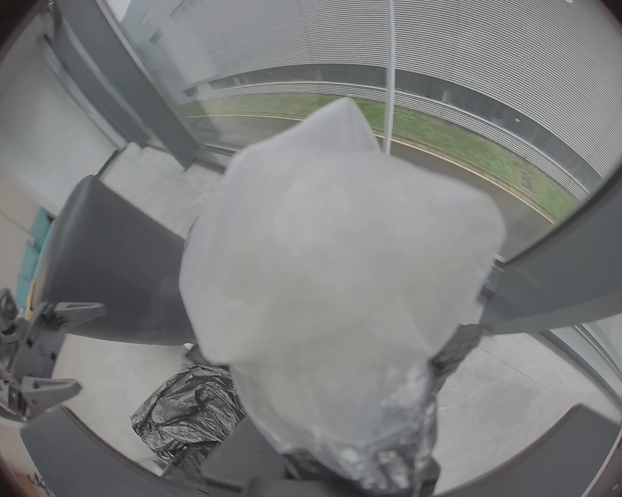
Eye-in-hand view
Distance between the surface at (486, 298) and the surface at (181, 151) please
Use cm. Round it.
Approximately 144 cm.
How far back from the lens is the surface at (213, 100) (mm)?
Approximately 547 mm.
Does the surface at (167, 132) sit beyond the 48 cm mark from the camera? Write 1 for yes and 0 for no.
1
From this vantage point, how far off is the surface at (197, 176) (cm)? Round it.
Approximately 89 cm.
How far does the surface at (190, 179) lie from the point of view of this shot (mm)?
Approximately 897 mm.
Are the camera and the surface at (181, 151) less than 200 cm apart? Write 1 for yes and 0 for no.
1
